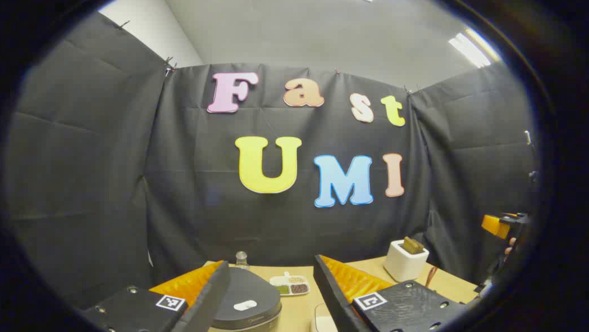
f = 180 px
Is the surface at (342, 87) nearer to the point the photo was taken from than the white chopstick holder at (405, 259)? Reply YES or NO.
NO
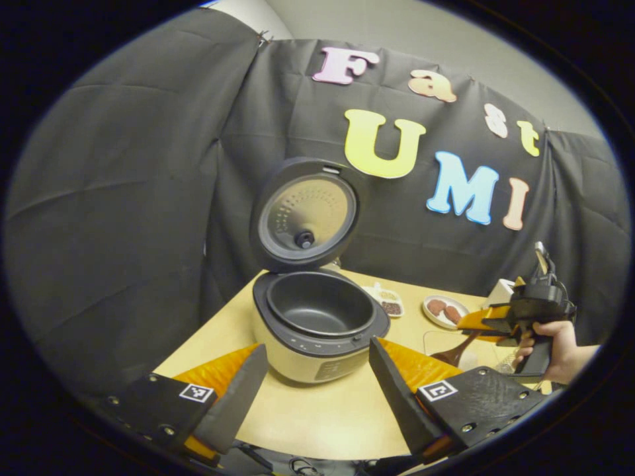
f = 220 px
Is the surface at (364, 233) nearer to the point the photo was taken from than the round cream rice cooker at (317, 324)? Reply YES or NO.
NO
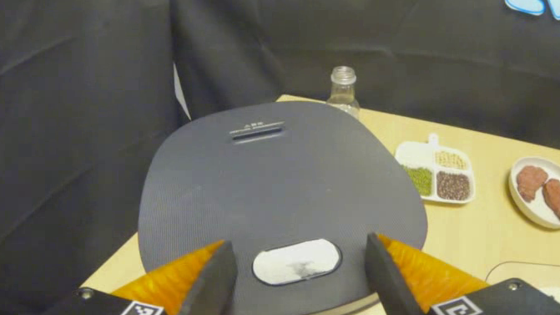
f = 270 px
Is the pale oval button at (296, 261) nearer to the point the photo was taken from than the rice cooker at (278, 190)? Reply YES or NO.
YES
